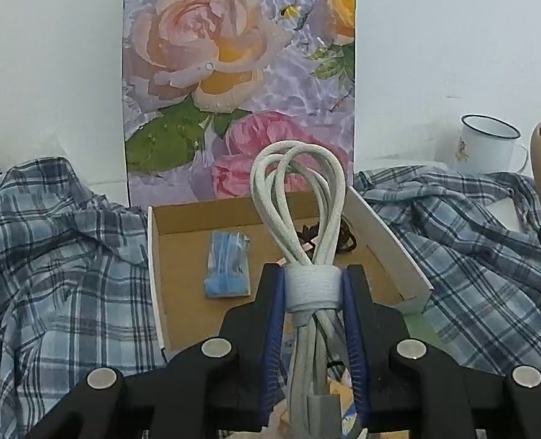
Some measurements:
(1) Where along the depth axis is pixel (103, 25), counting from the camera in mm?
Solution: around 422 mm
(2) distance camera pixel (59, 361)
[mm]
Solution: around 273 mm
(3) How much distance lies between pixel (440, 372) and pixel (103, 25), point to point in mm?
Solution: around 520 mm
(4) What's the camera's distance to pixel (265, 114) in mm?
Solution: around 459 mm
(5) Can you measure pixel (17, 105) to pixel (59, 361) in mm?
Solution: around 375 mm
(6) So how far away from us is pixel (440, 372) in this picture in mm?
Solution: around 72 mm
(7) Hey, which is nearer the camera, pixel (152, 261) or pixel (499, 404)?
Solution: pixel (499, 404)
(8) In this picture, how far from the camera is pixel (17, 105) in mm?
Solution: around 445 mm
